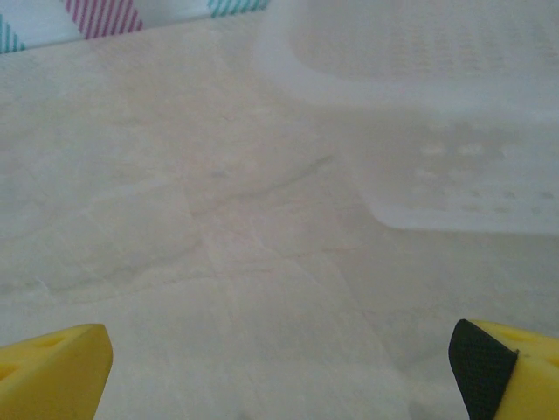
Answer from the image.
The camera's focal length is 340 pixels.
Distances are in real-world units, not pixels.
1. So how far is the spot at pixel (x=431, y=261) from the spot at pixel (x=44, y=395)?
15.1 cm
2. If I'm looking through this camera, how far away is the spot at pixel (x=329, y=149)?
21.9 cm
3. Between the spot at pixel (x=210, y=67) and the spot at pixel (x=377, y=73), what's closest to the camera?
the spot at pixel (x=377, y=73)
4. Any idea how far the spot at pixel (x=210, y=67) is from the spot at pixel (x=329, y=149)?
16.6 cm
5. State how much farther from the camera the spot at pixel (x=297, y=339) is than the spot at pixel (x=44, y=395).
8.1 cm
